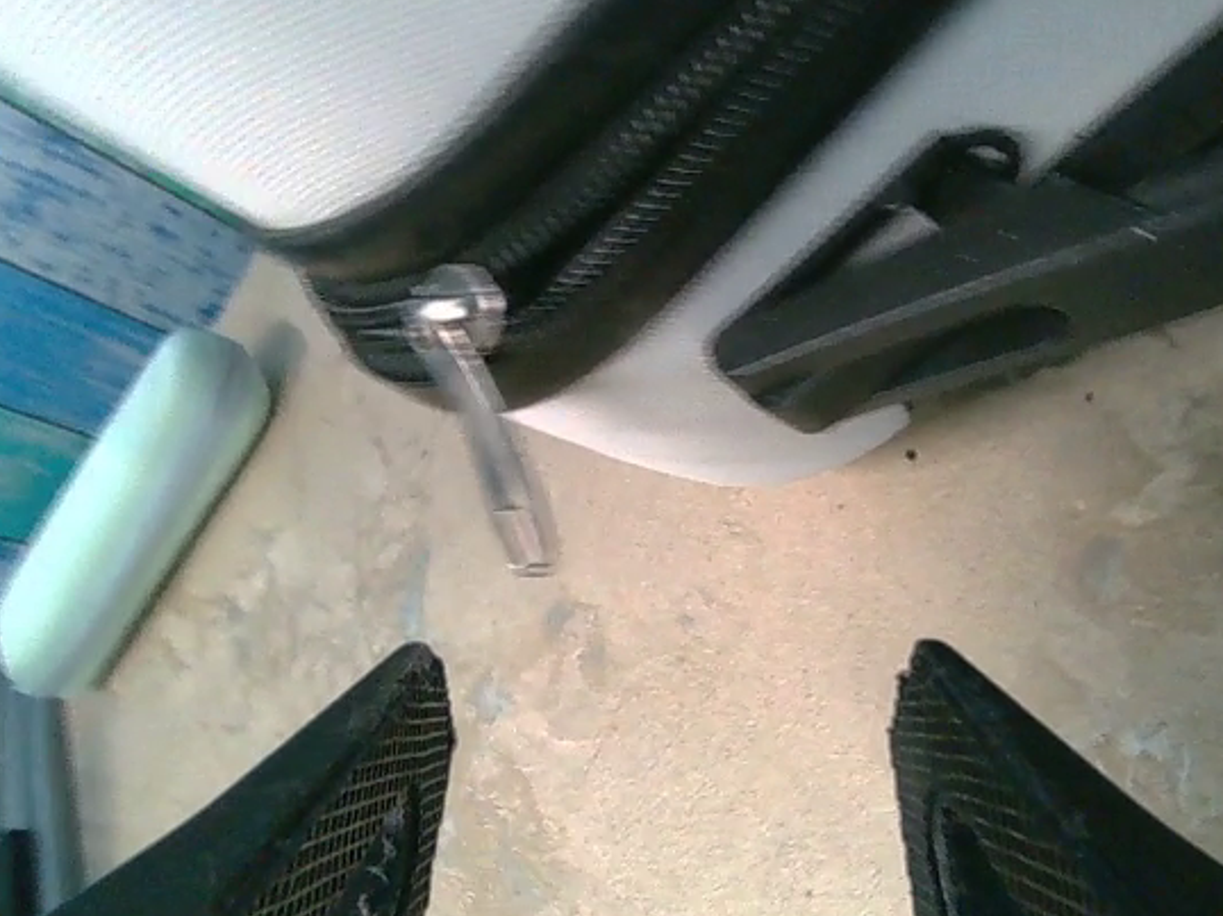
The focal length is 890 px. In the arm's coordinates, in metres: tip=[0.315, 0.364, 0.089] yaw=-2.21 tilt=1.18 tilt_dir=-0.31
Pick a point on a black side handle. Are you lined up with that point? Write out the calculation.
Black side handle: pixel (1001, 280)
Spot straight below the gripper: (982, 788)
Offset right in the image ≈ 0.042 m
Offset up in the image ≈ 0.037 m
Image right, in the arm's axes = (cos(yaw), sin(yaw)) = (cos(-2.21), sin(-2.21)) = (-0.597, -0.803)
Image up, in the arm's axes = (-sin(yaw), cos(yaw)) = (0.803, -0.597)
Move = offset right · image right + offset up · image up = 0.042 · (-0.597, -0.803) + 0.037 · (0.803, -0.597) = (0.005, -0.056) m
Target = tip + move = (0.315, 0.364) + (0.005, -0.056) = (0.320, 0.308) m
Distance to move = √(0.005² + (-0.056)²) = 0.056 m
Lined up (within 0.02 m)? 0.056 ≥ 0.02, so no
